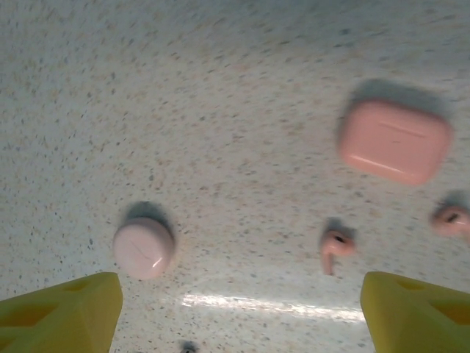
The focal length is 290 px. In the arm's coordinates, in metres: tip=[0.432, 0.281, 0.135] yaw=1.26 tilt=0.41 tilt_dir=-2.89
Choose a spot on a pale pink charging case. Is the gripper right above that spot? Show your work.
Pale pink charging case: pixel (391, 140)
Where the gripper would land: (276, 208)
Offset right in the picture ≈ 0.068 m
Offset up in the picture ≈ 0.047 m
Picture right, in the arm's axes = (cos(yaw), sin(yaw)) = (cos(1.26), sin(1.26)) = (0.306, 0.952)
Picture up, in the arm's axes = (-sin(yaw), cos(yaw)) = (-0.952, 0.306)
Move = offset right · picture right + offset up · picture up = 0.068 · (0.306, 0.952) + 0.047 · (-0.952, 0.306) = (-0.024, 0.079) m
Goal = tip + move = (0.432, 0.281) + (-0.024, 0.079) = (0.408, 0.360) m
Distance to move = √((-0.024)² + 0.079²) = 0.083 m
Lined up (within 0.02 m)? 0.083 ≥ 0.02, so no
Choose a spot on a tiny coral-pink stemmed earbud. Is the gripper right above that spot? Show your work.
Tiny coral-pink stemmed earbud: pixel (335, 243)
Where the gripper would land: (276, 208)
Offset right in the picture ≈ 0.040 m
Offset up in the picture ≈ -0.020 m
Picture right, in the arm's axes = (cos(yaw), sin(yaw)) = (cos(1.26), sin(1.26)) = (0.306, 0.952)
Picture up, in the arm's axes = (-sin(yaw), cos(yaw)) = (-0.952, 0.306)
Move = offset right · picture right + offset up · picture up = 0.040 · (0.306, 0.952) + (-0.020) · (-0.952, 0.306) = (0.031, 0.032) m
Goal = tip + move = (0.432, 0.281) + (0.031, 0.032) = (0.463, 0.313) m
Distance to move = √(0.031² + 0.032²) = 0.045 m
Lined up (within 0.02 m)? 0.045 ≥ 0.02, so no
